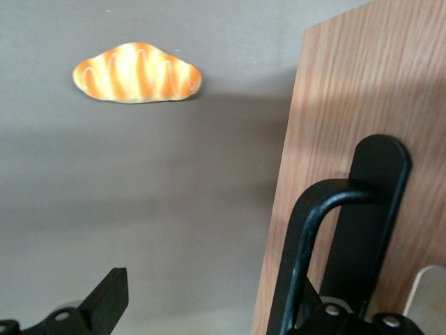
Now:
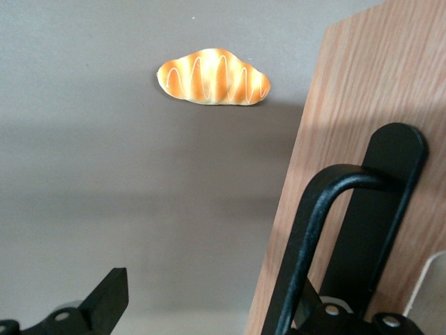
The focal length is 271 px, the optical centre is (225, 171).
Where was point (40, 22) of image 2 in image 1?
out of view
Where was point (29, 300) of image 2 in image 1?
out of view
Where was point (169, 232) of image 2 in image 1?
[117, 238]
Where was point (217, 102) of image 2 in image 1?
[144, 99]
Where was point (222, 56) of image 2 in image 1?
[140, 51]
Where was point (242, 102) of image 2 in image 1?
[171, 97]
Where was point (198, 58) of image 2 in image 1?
[115, 55]
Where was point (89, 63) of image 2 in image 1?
out of view
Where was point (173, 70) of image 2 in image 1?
[88, 69]
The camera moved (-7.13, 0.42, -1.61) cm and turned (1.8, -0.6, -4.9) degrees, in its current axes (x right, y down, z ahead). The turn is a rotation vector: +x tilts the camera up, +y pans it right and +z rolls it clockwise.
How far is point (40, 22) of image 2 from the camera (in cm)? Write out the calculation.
Same point in image 1: out of view, so can't triangulate
Estimated depth ≈ 28.7 cm
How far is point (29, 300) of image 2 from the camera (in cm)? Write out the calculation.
Same point in image 1: out of view, so can't triangulate
Estimated depth ≈ 37.2 cm
